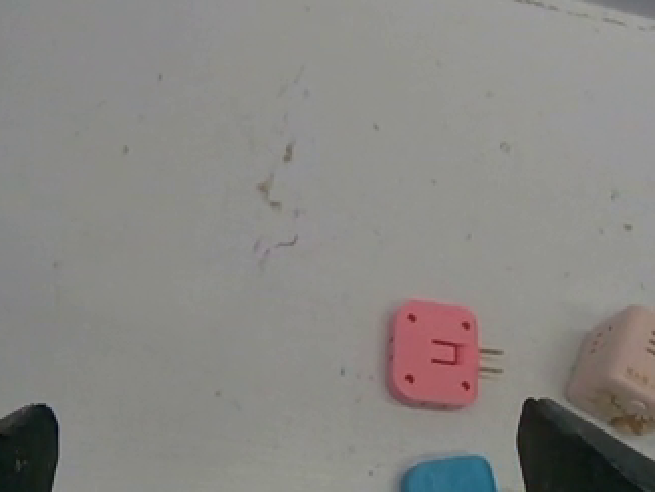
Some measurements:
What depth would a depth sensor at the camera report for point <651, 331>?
47.7 cm
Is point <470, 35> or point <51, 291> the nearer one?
point <51, 291>
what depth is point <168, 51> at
55.2 cm
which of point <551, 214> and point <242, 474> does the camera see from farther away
point <551, 214>
